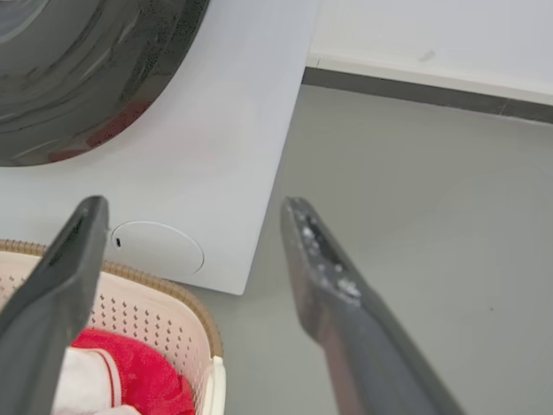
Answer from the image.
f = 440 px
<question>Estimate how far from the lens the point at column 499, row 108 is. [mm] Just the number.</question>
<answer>1051</answer>
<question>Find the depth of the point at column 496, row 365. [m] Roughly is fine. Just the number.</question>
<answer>0.63</answer>
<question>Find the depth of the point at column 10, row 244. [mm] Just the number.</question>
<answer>406</answer>
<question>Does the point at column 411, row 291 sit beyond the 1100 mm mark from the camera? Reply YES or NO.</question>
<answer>NO</answer>
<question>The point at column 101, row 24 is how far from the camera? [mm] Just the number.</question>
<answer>268</answer>
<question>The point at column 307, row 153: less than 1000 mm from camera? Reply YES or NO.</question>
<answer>YES</answer>
